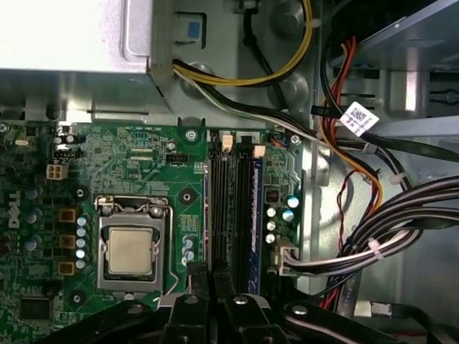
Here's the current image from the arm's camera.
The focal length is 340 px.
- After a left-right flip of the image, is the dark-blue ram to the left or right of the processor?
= left
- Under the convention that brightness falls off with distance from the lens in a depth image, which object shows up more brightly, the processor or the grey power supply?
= the grey power supply
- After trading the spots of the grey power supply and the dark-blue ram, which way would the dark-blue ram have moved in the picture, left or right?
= left
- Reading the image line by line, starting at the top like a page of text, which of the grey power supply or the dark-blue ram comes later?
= the dark-blue ram
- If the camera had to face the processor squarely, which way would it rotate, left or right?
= left
